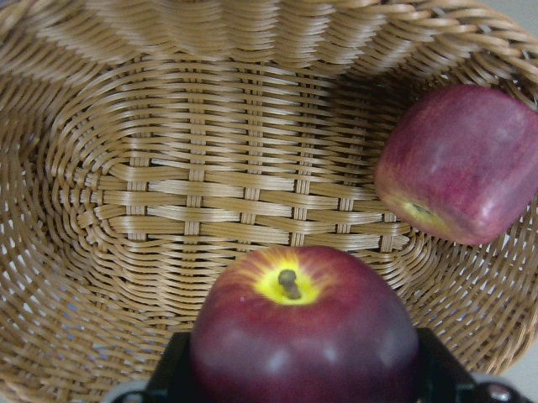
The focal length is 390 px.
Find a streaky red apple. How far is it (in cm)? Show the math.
Pixel: (461, 164)
Opposite edges: (429, 233), (500, 91)
Span in pixels = sqrt((500 - 429)**2 + (233 - 91)**2) = 159 px
True span ~ 8.0 cm
Distance from the camera = focal length * true span / span in pixels = 390 * 8.0 / 159 = 19.6 cm
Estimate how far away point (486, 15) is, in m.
0.17
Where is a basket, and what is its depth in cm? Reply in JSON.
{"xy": [169, 193], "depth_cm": 23.4}
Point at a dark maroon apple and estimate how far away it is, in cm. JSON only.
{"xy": [303, 332], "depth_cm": 12.2}
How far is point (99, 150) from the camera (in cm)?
22.1
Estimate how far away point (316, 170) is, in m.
0.24
